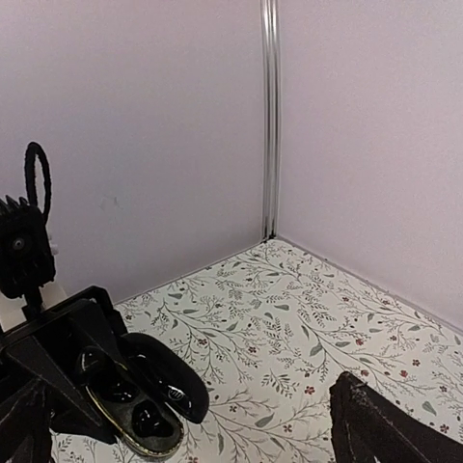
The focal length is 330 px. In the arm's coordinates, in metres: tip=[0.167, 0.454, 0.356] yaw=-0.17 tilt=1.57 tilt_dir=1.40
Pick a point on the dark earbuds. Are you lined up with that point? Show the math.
Dark earbuds: at (143, 421)
Spot straight below the gripper: below the picture
Gap right in the picture: about -0.023 m
Gap up in the picture: about 0.013 m
Picture right, in the arm's axes = (cos(yaw), sin(yaw)) = (cos(-0.17), sin(-0.17)) = (0.986, -0.169)
Picture up, in the arm's axes = (-sin(yaw), cos(yaw)) = (0.169, 0.986)
Move = gap right * picture right + gap up * picture up = -0.023 * (0.986, -0.169) + 0.013 * (0.169, 0.986) = (-0.020, 0.017) m
Target = tip + move = (0.167, 0.454) + (-0.020, 0.017) = (0.147, 0.471) m
Length of the move = sqrt((-0.020)^2 + 0.017^2) = 0.026 m
Lined up (within 0.02 m)? 0.026 >= 0.02, so no
